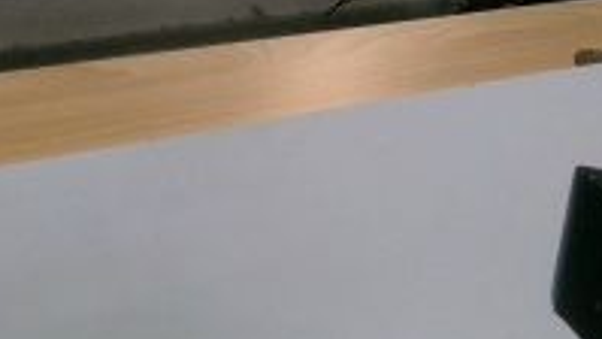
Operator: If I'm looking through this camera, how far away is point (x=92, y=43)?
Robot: 135.7 cm.
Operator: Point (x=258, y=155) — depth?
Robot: Roughly 33.2 cm.
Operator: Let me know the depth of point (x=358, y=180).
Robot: Estimated at 33.5 cm.
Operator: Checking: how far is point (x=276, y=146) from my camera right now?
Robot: It's 34.0 cm away.
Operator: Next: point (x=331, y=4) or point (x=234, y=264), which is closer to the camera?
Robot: Point (x=234, y=264) sits closer.
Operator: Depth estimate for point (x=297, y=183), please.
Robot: 32.5 cm.
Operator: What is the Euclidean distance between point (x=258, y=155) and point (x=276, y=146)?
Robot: approx 1.3 cm
